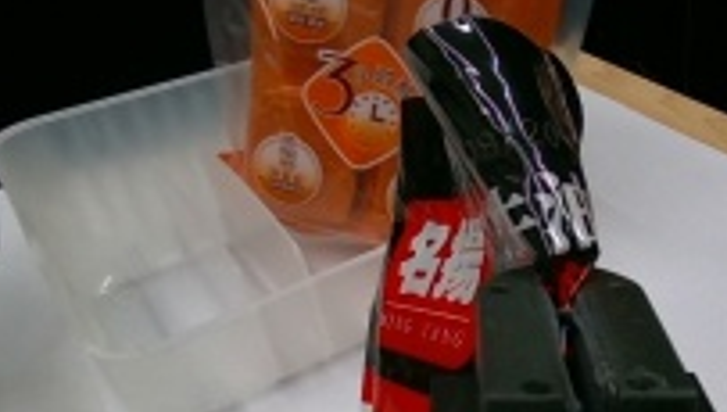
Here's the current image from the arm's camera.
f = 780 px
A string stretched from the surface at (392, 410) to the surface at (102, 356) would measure 18.6 centimeters.
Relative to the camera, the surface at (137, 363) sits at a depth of 29.8 centimeters.
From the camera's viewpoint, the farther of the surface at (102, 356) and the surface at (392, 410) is the surface at (102, 356).
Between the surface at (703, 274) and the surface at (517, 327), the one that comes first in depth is the surface at (517, 327).
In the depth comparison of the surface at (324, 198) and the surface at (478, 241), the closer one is the surface at (478, 241).
